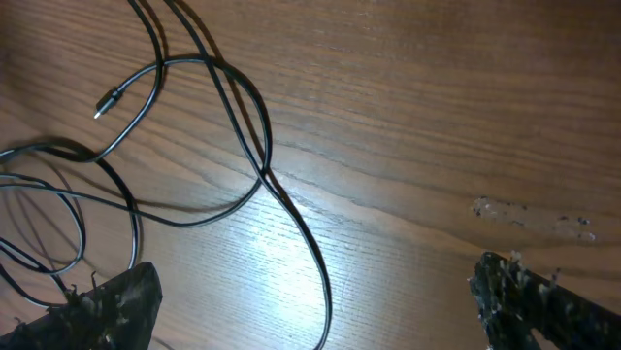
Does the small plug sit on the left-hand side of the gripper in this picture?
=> yep
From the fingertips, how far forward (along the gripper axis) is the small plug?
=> approximately 19.7 centimetres
